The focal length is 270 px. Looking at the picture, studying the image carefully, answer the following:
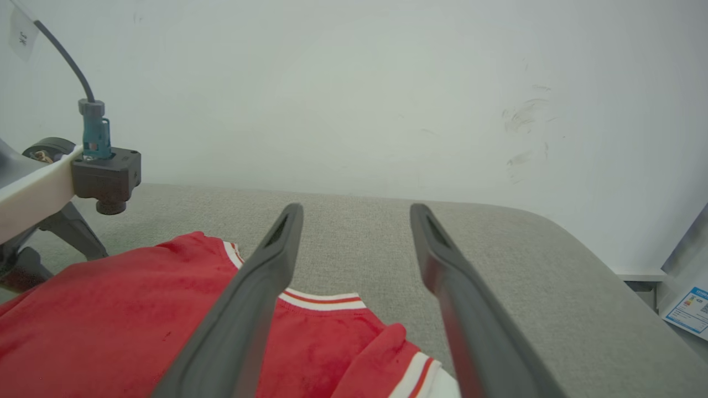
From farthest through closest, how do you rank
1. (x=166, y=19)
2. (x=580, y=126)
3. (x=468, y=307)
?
(x=580, y=126) → (x=166, y=19) → (x=468, y=307)

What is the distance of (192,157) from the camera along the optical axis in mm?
592

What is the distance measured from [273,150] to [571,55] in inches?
23.69

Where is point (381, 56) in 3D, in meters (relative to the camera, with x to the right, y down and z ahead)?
(0.054, -0.255, 0.489)

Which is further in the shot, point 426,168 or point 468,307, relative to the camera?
point 426,168

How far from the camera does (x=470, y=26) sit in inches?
18.16

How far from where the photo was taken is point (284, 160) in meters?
0.59

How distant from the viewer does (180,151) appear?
1.920 ft

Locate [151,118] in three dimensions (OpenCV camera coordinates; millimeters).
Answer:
(-419, -164, 553)

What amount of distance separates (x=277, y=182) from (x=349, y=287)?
416 millimetres

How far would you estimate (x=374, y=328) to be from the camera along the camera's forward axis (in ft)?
0.66

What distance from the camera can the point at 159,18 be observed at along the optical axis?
1.539 feet

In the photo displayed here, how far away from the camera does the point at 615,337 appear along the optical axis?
224mm

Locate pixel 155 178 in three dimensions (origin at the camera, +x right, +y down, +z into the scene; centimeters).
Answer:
(-45.8, -4.0, 61.7)

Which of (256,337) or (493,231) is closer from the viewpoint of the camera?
(256,337)

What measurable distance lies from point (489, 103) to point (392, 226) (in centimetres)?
35.5

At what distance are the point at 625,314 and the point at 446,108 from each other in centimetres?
41.0

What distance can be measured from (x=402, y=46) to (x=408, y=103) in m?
0.10

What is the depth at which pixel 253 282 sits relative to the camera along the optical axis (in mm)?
74

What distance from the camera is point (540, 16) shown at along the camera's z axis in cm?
45.0

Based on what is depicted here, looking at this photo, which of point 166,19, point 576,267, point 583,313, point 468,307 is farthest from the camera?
point 166,19

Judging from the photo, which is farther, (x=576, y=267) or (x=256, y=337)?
(x=576, y=267)

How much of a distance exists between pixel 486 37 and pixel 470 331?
55.5 cm
